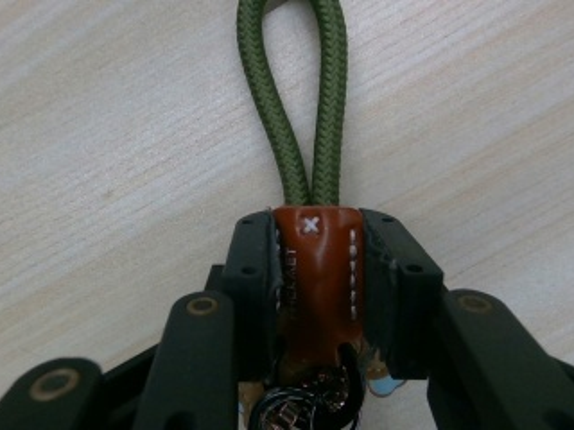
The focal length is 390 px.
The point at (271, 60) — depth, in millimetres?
approximately 120 millimetres
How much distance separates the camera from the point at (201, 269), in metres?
approximately 0.120 metres
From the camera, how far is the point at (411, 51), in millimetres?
approximately 118 millimetres
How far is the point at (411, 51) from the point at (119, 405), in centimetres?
approximately 11.8 centimetres
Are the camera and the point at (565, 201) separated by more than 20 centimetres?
no
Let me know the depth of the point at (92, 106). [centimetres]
approximately 11.6 centimetres
